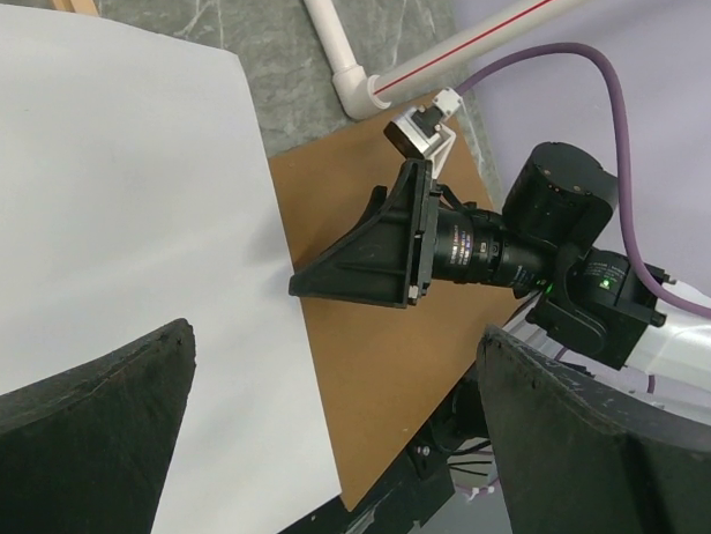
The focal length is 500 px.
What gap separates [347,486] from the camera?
1.446 feet

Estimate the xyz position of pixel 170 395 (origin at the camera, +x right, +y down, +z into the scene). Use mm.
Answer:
(-48, 33, 128)

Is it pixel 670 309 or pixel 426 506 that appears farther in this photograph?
pixel 426 506

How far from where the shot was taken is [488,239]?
1.246ft

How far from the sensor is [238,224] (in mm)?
415

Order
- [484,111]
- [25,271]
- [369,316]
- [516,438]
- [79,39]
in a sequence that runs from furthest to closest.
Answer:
[484,111] → [369,316] → [79,39] → [25,271] → [516,438]

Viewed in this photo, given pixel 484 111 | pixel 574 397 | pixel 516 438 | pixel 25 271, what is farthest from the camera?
pixel 484 111

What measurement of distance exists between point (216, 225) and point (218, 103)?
0.106m

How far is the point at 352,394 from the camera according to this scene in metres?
0.464

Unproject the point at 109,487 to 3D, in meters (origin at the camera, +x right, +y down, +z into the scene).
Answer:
(-0.048, 0.043, 0.096)

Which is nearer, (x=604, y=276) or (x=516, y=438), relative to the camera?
(x=516, y=438)

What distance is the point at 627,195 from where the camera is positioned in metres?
0.344

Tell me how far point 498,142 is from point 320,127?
0.369m

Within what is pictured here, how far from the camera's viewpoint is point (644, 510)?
0.205ft

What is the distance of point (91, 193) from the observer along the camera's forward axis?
343 millimetres

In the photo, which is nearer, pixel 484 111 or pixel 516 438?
pixel 516 438

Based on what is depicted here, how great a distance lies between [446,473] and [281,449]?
23.4 cm

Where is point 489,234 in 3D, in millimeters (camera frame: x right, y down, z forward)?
(103, -25, 381)

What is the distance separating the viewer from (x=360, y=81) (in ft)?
1.604

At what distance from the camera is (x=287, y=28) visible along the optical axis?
1.579ft

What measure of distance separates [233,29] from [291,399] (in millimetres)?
326

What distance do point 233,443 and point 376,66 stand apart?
1.389ft

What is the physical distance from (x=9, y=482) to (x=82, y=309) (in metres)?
0.293
